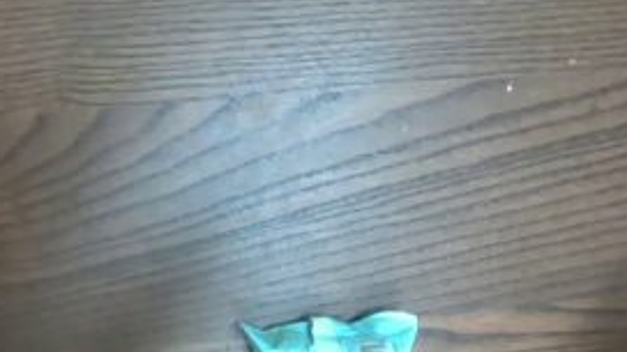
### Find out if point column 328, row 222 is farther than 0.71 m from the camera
No.

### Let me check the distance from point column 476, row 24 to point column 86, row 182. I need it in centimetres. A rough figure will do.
22 cm.

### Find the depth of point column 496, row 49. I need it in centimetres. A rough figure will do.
41 cm.

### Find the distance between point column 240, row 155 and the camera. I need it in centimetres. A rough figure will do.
38 cm.

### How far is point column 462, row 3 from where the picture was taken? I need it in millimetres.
404 mm.

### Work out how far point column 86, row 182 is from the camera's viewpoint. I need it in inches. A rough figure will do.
14 in.

